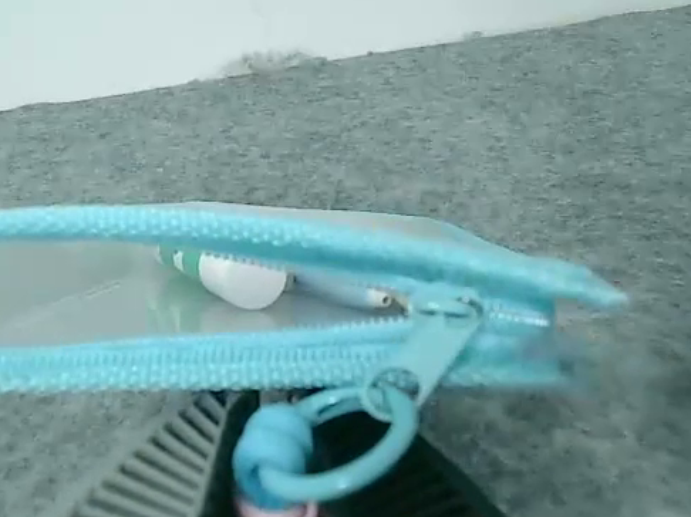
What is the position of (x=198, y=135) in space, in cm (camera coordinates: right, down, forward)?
(-8.9, -7.4, 38.6)

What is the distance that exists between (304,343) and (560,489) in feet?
0.482

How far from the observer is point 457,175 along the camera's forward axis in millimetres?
345

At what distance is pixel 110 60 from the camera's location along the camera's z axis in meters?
0.419

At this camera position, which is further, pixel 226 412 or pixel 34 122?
pixel 34 122

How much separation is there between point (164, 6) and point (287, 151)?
13.3 centimetres

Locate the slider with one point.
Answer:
[440, 307]

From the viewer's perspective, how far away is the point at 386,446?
91mm

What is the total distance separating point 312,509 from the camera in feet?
0.327

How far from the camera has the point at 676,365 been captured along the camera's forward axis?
0.246 m

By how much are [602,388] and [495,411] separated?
41mm

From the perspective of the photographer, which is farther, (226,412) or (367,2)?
(367,2)

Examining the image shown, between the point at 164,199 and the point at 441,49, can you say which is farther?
the point at 441,49

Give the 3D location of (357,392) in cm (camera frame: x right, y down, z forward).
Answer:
(0.2, 2.1, 9.9)

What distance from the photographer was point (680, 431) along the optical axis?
8.87 inches

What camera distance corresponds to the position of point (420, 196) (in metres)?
0.331

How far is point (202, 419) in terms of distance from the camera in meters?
0.105

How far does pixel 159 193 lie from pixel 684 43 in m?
0.361
